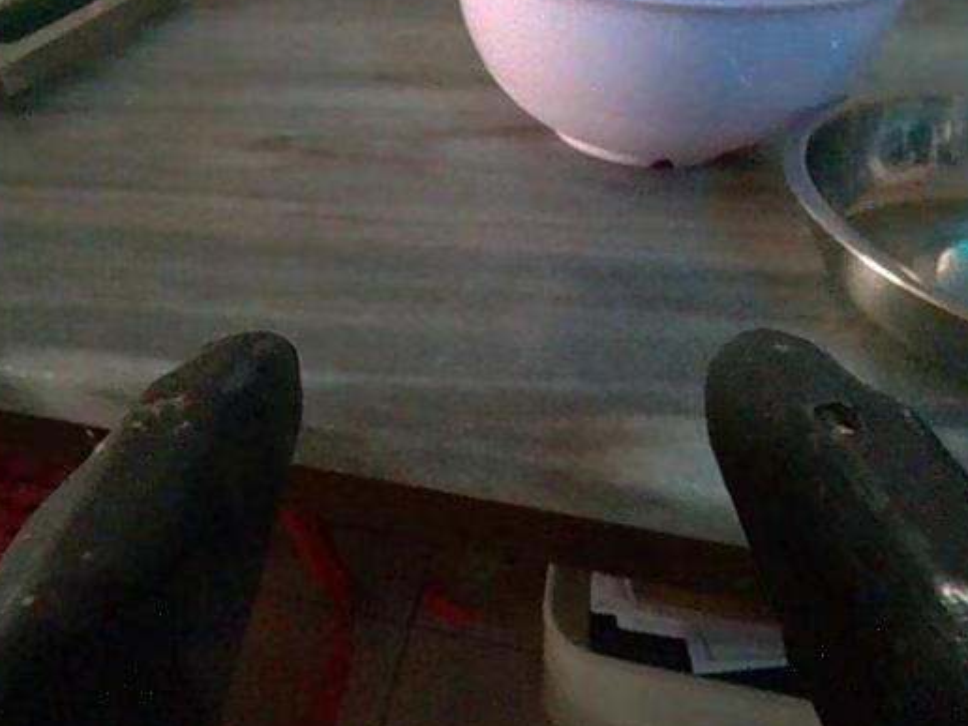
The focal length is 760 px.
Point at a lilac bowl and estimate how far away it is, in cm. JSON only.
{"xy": [680, 12], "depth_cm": 19.4}
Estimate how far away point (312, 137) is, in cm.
28.9
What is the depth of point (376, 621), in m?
0.853
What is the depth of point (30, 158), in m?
0.267
